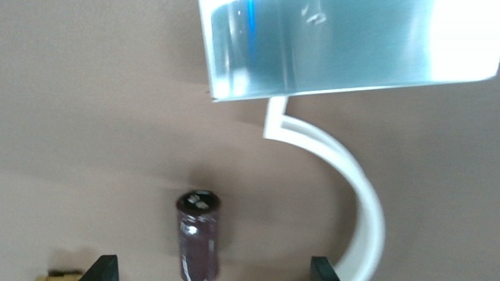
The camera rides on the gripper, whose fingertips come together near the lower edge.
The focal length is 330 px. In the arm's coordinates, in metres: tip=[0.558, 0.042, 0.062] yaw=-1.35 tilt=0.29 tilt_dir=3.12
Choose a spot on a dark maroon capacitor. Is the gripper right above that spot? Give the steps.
Dark maroon capacitor: pixel (198, 235)
Going straight down, the gripper lands at: (227, 201)
Error right in the image ≈ -0.017 m
Error up in the image ≈ -0.013 m
Image right, in the arm's axes = (cos(yaw), sin(yaw)) = (cos(-1.35), sin(-1.35)) = (0.219, -0.976)
Image up, in the arm's axes = (-sin(yaw), cos(yaw)) = (0.976, 0.219)
Move = error right × image right + error up × image up = -0.017 × (0.219, -0.976) + (-0.013) × (0.976, 0.219) = (-0.016, 0.014) m
Goal = tip + move = (0.558, 0.042) + (-0.016, 0.014) = (0.542, 0.056) m
Distance to move = √((-0.016)² + 0.014²) = 0.021 m
Lined up (within 0.02 m)? 0.021 ≥ 0.02, so no
